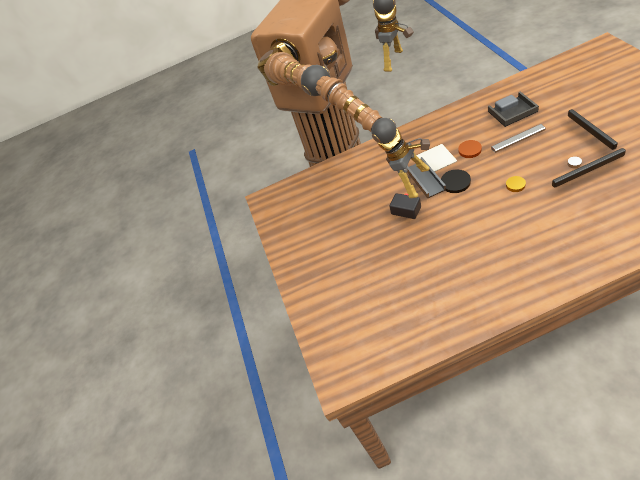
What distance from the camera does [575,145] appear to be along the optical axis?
63.26 inches

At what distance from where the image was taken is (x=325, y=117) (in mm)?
2034

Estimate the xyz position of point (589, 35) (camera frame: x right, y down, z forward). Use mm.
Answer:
(1785, -1354, 3157)

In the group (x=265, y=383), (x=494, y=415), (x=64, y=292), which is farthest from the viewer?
(x=64, y=292)

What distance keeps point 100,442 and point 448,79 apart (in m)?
2.987

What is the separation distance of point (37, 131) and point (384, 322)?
423.8 centimetres

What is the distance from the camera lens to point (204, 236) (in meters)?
2.939

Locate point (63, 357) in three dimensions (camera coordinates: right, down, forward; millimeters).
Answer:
(-1421, 651, 2642)

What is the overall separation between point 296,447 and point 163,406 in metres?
0.716

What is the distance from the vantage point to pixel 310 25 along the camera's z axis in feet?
5.683

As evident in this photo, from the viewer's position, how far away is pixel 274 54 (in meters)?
1.659

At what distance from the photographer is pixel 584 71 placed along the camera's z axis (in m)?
1.816

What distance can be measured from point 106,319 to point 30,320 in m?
0.552

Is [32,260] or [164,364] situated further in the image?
[32,260]

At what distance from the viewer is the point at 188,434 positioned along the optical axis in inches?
85.55

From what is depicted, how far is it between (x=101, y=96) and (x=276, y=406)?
359.4 centimetres

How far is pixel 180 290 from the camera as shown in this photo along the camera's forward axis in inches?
107.08

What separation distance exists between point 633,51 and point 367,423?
169.1 centimetres

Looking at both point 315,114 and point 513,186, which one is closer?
point 513,186

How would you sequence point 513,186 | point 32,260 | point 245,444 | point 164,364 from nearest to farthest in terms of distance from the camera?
point 513,186, point 245,444, point 164,364, point 32,260

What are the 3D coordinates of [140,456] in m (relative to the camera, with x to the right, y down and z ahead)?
(-0.816, 0.985, 2.168)

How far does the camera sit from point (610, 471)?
1.678 metres

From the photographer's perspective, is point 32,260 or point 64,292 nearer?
point 64,292
